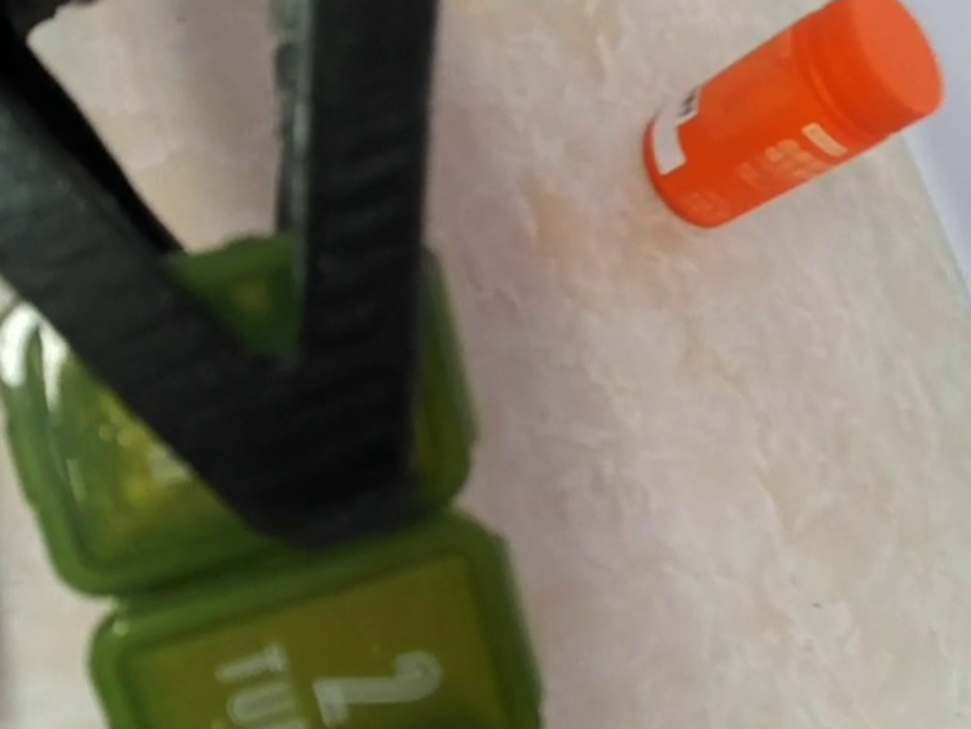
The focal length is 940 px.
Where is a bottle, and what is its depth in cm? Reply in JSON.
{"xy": [848, 76], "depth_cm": 28.8}
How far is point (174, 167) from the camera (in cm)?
26.3
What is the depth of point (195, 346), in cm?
7.3
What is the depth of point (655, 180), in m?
0.36
